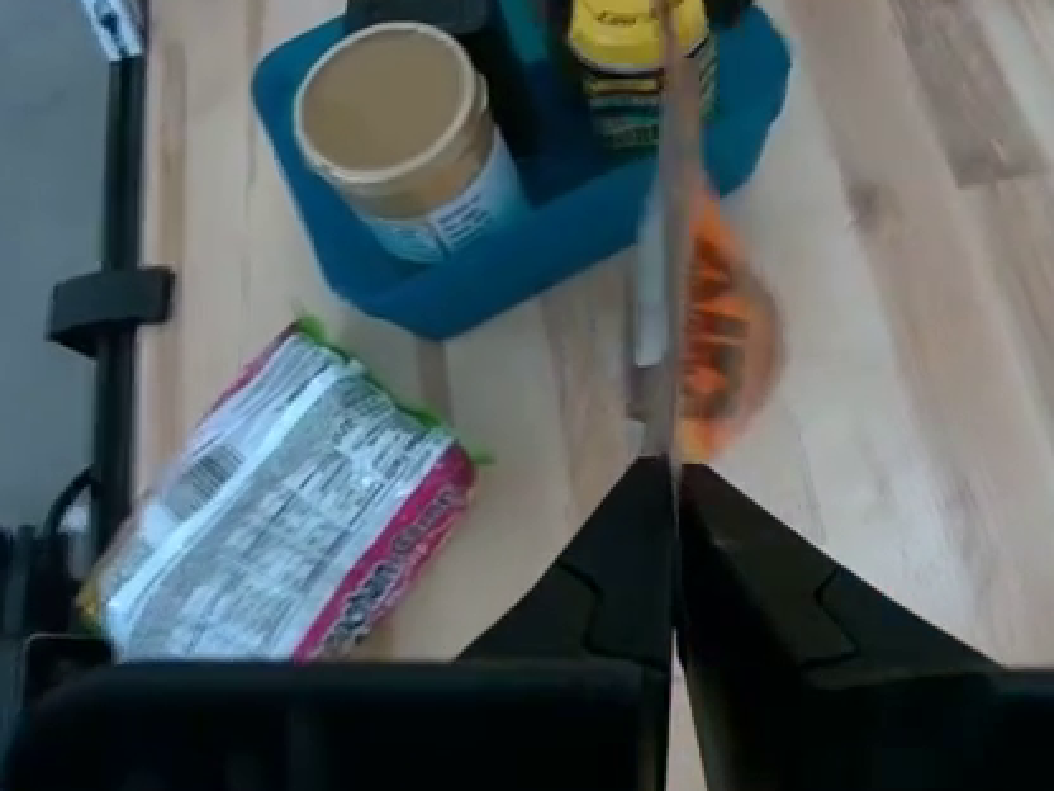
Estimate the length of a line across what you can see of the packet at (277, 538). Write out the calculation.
True span ~ 9.6 cm
Edge pixels: (177, 462), (379, 616)
Span in the image = sqrt((379 - 177)**2 + (616 - 462)**2) = 254 px
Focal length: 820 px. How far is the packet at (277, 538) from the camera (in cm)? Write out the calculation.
Distance from the camera = focal length * true span / span in the image = 820 * 9.6 / 254 = 31.0 cm
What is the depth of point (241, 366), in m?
0.360
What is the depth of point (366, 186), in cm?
24.9
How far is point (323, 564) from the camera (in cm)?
28.4
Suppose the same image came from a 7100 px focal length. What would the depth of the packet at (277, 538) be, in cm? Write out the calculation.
Distance from the camera = focal length * true span / span in the image = 7100 * 9.6 / 254 = 268.3 cm
